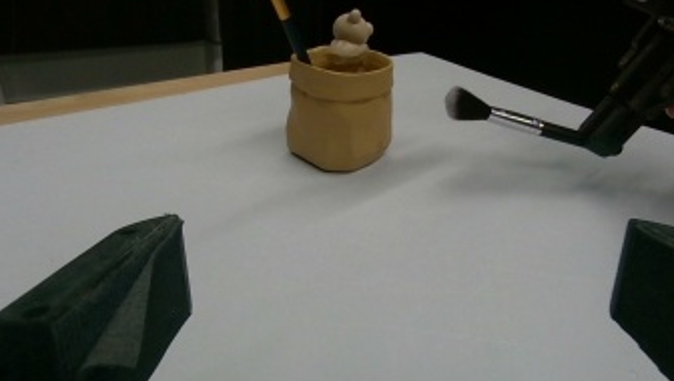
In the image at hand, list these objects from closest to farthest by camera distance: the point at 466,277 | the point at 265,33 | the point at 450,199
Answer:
the point at 466,277 → the point at 450,199 → the point at 265,33

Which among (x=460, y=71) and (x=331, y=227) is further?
(x=460, y=71)

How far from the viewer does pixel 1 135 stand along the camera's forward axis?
343mm

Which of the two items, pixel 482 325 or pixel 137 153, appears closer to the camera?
pixel 482 325

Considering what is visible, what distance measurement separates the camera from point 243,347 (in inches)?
7.63

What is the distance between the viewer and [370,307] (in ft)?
0.723

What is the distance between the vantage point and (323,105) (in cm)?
30.7

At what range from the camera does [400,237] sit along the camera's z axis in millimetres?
274

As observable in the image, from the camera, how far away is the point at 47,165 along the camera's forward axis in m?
0.311

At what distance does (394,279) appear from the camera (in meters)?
0.241

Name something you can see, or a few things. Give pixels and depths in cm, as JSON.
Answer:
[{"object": "holder", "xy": [340, 111], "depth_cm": 30.6}]

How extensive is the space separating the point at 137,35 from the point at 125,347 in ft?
5.924

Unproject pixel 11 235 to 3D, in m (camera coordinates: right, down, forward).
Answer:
(-0.179, 0.025, 0.245)

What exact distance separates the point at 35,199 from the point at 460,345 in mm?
265

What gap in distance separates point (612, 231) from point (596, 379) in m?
0.145

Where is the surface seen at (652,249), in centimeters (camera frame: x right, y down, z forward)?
(5.9, 1.1, 7.8)

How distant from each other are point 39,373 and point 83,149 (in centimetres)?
32.1

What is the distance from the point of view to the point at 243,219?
27.7cm
